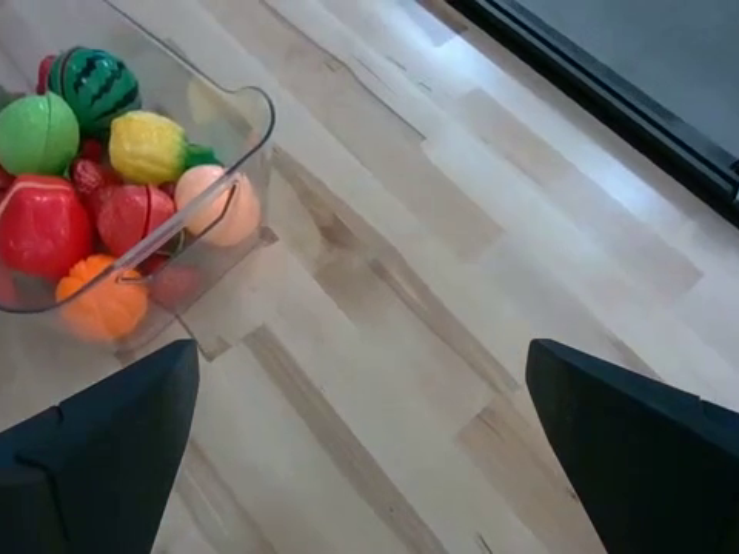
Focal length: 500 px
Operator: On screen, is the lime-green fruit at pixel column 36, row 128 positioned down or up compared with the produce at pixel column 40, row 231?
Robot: up
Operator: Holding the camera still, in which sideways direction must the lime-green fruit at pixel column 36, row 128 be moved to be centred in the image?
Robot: right
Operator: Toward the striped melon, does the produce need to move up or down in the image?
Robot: up
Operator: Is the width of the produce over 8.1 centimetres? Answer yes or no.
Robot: no
